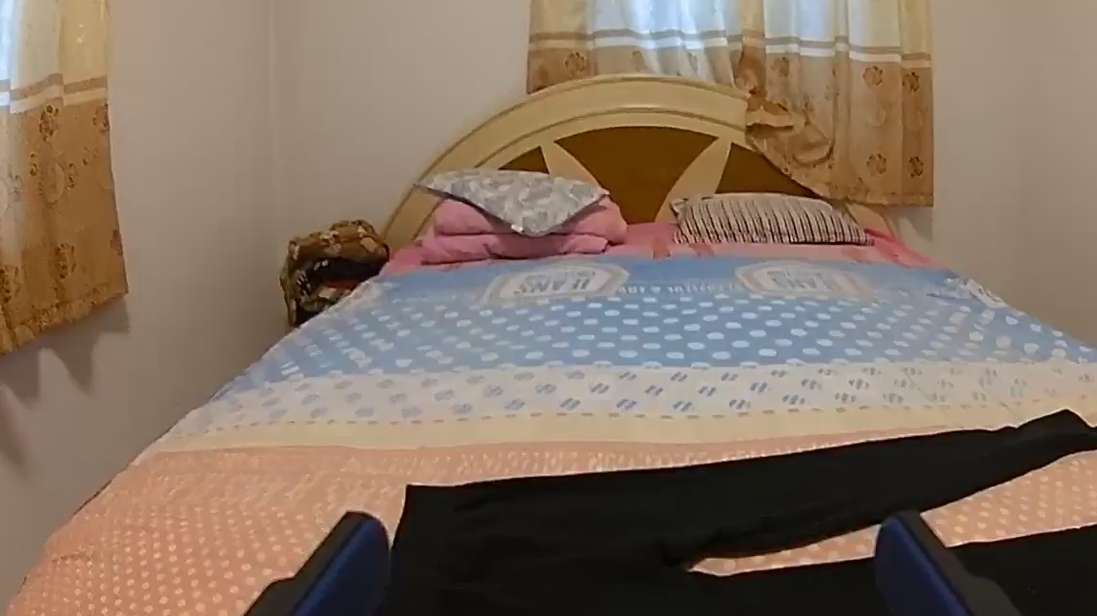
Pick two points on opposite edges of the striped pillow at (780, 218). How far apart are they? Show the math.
True size ~ 56.9 cm
Endpoints: (676, 217), (854, 220)
Apparent size = sqrt((854 - 676)**2 + (220 - 217)**2) = 178 px
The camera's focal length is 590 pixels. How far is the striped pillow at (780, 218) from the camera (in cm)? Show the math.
Distance = focal length * true size / apparent size = 590 * 56.9 / 178 = 188.6 cm
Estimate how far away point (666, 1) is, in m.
1.808
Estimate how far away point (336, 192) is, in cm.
195.5
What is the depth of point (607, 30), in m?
1.841
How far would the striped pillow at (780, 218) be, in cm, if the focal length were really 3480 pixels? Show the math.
Distance = focal length * true size / apparent size = 3480 * 56.9 / 178 = 1112.4 cm
